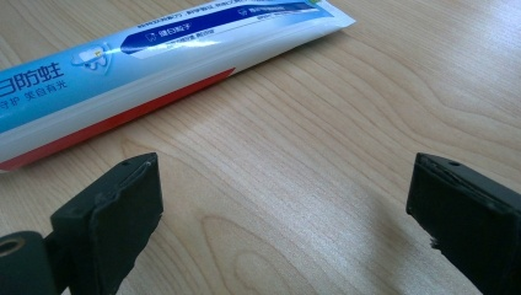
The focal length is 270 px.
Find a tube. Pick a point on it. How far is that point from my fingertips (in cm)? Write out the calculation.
Where the fingertips would meet: at (281, 162), depth ≈ 11.2 cm
Tube: at (152, 49), depth ≈ 11.7 cm
Ahead = object depth - fingertip depth = 11.7 - 11.2 = 0.5 cm
Right of the fingertips ≈ -5.6 cm
Down from the fingertips ≈ -4.9 cm
Distance = sqrt(ahead^2 + right^2 + down^2) = sqrt(0.5^2 + (-5.6)^2 + (-4.9)^2) = 7.5 cm
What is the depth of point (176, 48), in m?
0.120
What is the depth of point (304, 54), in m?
0.155
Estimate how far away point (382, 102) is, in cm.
13.6
